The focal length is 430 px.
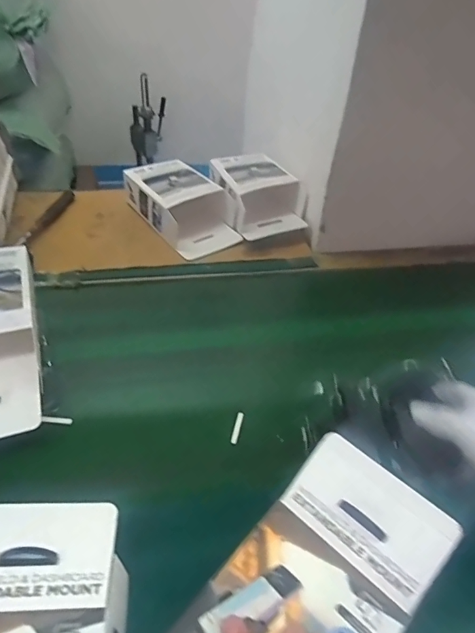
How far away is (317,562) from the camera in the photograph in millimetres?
371

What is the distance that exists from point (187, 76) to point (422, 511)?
7.974 feet

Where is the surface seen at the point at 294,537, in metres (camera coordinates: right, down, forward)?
(0.050, 0.195, 0.383)

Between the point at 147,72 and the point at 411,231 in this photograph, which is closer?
the point at 411,231

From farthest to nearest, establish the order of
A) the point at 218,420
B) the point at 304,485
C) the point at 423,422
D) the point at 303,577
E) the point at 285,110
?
the point at 285,110 > the point at 218,420 > the point at 423,422 > the point at 304,485 > the point at 303,577

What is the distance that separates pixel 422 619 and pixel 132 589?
10.94 inches

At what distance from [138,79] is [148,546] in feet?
8.024

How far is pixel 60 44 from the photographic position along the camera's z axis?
2.222 metres

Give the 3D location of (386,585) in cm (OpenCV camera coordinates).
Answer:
(12.3, 22.2, 35.8)

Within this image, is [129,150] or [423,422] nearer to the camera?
[423,422]

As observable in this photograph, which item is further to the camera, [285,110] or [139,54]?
[139,54]

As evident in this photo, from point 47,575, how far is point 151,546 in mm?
128

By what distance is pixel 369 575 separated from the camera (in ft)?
1.194

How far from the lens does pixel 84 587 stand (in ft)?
1.126

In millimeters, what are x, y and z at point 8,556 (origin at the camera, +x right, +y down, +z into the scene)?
(-183, 193, 349)

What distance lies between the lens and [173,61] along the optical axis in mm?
2245

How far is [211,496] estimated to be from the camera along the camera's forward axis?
19.60 inches

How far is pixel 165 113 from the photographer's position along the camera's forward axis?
8.087ft

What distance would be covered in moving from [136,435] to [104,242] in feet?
1.445

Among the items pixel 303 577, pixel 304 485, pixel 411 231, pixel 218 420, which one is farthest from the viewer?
pixel 411 231

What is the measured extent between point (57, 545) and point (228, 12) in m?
2.248

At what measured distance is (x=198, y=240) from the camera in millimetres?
852

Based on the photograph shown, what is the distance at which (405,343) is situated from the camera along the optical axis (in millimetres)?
743
